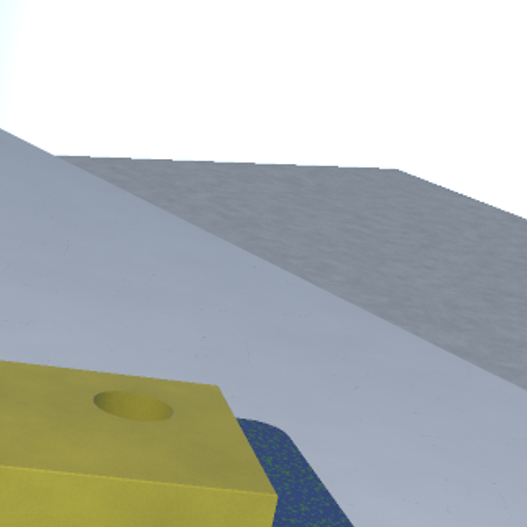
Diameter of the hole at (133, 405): 3.0cm
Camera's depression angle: 14°
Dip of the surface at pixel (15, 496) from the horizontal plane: 90°
